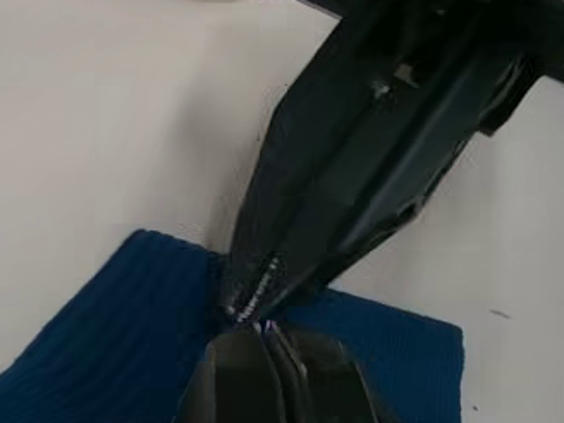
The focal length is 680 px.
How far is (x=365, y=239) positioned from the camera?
11.7cm

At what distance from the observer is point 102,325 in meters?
0.130

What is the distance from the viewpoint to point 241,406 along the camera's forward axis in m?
0.067

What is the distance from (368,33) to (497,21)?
0.076 feet

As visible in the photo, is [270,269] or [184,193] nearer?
[270,269]

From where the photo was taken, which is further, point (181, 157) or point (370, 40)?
point (181, 157)

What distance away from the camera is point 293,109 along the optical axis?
13.1 cm

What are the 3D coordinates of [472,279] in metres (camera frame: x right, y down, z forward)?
(0.049, 0.018, 0.183)

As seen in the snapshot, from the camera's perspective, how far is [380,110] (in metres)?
0.125

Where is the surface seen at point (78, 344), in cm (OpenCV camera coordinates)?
(-3.9, 2.6, 12.6)

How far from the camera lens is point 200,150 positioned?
199 mm

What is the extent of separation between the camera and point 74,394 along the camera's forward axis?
0.117 m

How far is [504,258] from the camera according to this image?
191mm

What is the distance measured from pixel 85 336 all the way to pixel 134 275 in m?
0.020

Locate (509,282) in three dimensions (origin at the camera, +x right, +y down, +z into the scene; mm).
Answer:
(59, 19, 185)

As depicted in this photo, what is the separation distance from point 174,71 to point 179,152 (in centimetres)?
4.0

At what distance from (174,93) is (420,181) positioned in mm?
117

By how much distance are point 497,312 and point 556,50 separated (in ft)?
0.236

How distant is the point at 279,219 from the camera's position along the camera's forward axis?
0.391 ft

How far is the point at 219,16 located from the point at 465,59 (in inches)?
5.45
